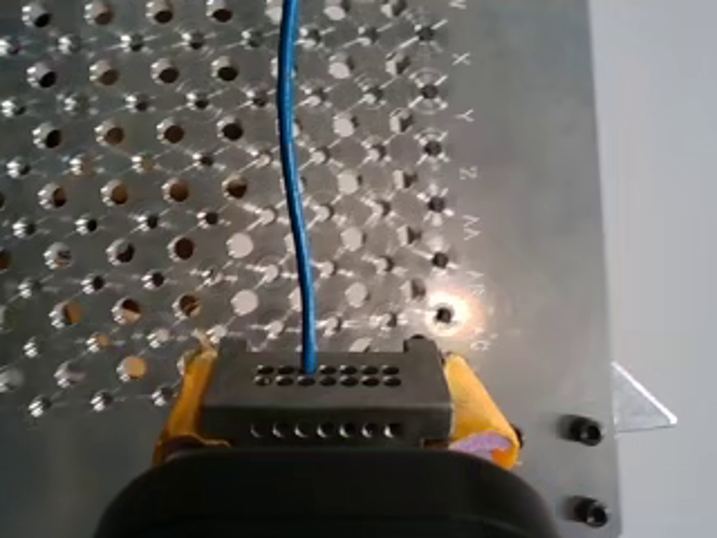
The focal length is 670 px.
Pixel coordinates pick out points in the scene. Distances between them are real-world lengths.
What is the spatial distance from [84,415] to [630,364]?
0.207m

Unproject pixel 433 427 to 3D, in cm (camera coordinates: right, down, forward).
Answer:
(1.2, 2.5, 10.8)

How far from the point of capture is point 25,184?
0.720 feet

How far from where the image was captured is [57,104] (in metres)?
0.221

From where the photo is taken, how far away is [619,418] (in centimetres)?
27.1

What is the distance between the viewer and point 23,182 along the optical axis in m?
0.219

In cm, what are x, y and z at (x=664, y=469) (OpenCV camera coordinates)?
(12.2, 8.0, 27.7)

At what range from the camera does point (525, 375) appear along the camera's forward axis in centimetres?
24.8

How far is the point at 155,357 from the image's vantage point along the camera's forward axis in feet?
0.742

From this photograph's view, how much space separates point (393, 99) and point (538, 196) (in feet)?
0.207

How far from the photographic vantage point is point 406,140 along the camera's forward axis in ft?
0.792

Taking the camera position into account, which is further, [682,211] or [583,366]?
[682,211]

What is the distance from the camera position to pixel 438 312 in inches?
9.57

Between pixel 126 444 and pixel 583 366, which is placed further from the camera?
pixel 583 366

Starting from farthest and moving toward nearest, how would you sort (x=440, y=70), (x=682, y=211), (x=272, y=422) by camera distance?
(x=682, y=211)
(x=440, y=70)
(x=272, y=422)

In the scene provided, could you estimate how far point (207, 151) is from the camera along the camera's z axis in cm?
23.0

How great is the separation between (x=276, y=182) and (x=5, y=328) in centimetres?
10.3

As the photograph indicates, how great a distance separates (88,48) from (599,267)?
0.195 metres

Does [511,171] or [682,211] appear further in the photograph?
[682,211]

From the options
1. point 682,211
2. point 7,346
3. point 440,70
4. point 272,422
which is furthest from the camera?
point 682,211

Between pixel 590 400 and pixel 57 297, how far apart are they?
0.192 meters

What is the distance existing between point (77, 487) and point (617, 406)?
203 mm

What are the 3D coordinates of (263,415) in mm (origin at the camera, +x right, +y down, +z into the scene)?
(-15, 23, 105)
